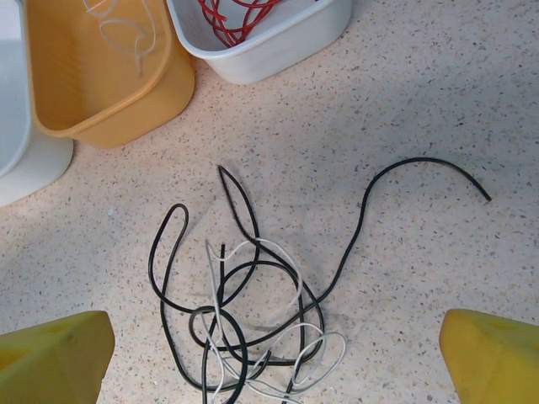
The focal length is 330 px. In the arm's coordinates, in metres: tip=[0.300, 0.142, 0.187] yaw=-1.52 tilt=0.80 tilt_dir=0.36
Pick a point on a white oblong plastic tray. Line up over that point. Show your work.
White oblong plastic tray: pixel (298, 29)
Spot straight below the gripper: (343, 312)
Offset right in the image ~ -0.013 m
Offset up in the image ~ 0.219 m
Image right, in the arm's axes = (cos(yaw), sin(yaw)) = (cos(-1.52), sin(-1.52)) = (0.051, -0.999)
Image up, in the arm's axes = (-sin(yaw), cos(yaw)) = (0.999, 0.051)
Move = offset right * image right + offset up * image up = -0.013 * (0.051, -0.999) + 0.219 * (0.999, 0.051) = (0.218, 0.024) m
New position = tip + move = (0.300, 0.142) + (0.218, 0.024) = (0.518, 0.166) m
Length of the move = sqrt(0.218**2 + 0.024**2) = 0.219 m
Lined up already (within 0.02 m)? 0.219 >= 0.02, so no
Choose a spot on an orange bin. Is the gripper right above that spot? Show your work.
Orange bin: pixel (98, 97)
Spot straight below the gripper: (343, 312)
Offset right in the image ~ -0.266 m
Offset up in the image ~ 0.243 m
Image right, in the arm's axes = (cos(yaw), sin(yaw)) = (cos(-1.52), sin(-1.52)) = (0.051, -0.999)
Image up, in the arm's axes = (-sin(yaw), cos(yaw)) = (0.999, 0.051)
Move = offset right * image right + offset up * image up = -0.266 * (0.051, -0.999) + 0.243 * (0.999, 0.051) = (0.229, 0.278) m
New position = tip + move = (0.300, 0.142) + (0.229, 0.278) = (0.529, 0.420) m
Length of the move = sqrt(0.229**2 + 0.278**2) = 0.360 m
Lined up (within 0.02 m)? 0.360 >= 0.02, so no
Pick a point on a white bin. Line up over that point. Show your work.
White bin: pixel (34, 159)
Spot straight below the gripper: (343, 312)
Offset right in the image ~ -0.294 m
Offset up in the image ~ 0.150 m
Image right, in the arm's axes = (cos(yaw), sin(yaw)) = (cos(-1.52), sin(-1.52)) = (0.051, -0.999)
Image up, in the arm's axes = (-sin(yaw), cos(yaw)) = (0.999, 0.051)
Move = offset right * image right + offset up * image up = -0.294 * (0.051, -0.999) + 0.150 * (0.999, 0.051) = (0.135, 0.301) m
New position = tip + move = (0.300, 0.142) + (0.135, 0.301) = (0.435, 0.443) m
Length of the move = sqrt(0.135**2 + 0.301**2) = 0.330 m
Lined up already (within 0.02 m)? 0.330 >= 0.02, so no
